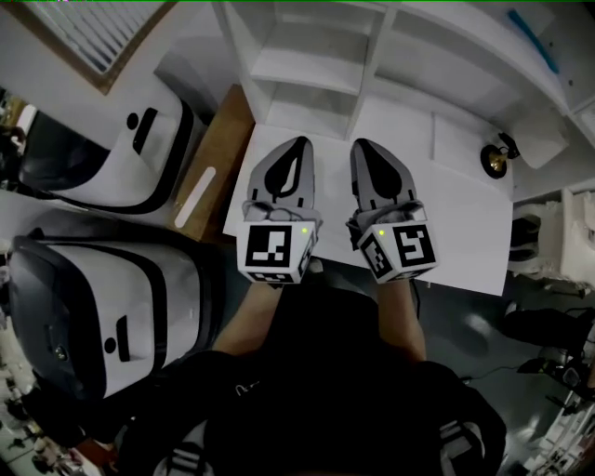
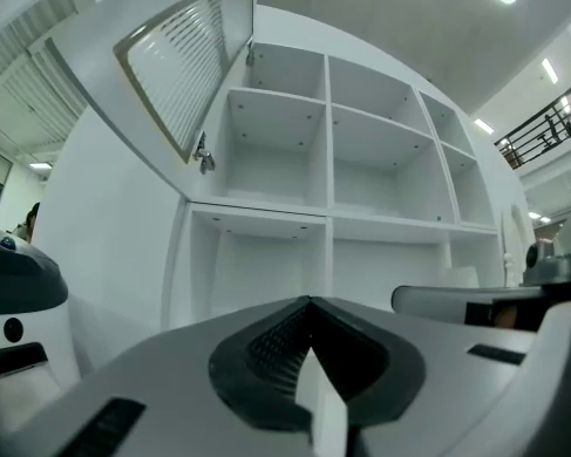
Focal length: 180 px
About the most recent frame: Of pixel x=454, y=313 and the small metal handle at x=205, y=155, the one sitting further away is the small metal handle at x=205, y=155.
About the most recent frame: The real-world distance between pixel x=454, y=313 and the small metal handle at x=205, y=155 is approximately 41.5cm.
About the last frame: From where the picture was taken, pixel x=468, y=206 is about 50.0cm away.
